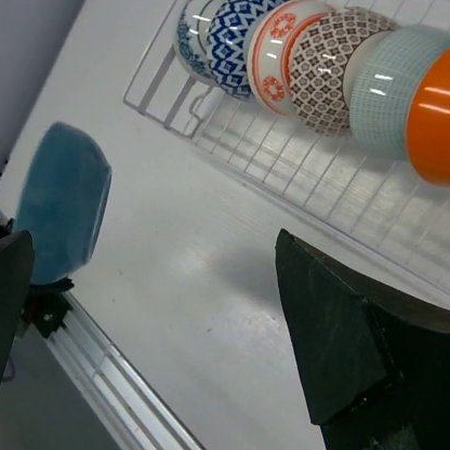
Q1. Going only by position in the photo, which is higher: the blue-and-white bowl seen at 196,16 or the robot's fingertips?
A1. In the photo, the blue-and-white bowl seen at 196,16 appears higher than the robot's fingertips.

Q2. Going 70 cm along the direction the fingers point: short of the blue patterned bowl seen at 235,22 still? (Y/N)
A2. N

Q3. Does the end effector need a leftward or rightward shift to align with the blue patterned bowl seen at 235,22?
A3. Right.

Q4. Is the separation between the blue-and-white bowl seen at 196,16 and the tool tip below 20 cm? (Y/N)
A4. N

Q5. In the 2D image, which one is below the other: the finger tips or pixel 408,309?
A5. Pixel 408,309 appears below the finger tips in the 2D image.

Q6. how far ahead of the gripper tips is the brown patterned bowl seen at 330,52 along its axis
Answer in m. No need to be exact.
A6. 0.23 m along the approach axis.

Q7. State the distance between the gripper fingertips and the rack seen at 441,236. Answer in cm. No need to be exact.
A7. The fingertips are 35 cm from the rack seen at 441,236.

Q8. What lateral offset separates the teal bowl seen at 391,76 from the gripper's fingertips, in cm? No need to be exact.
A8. I'd say 17 cm right.

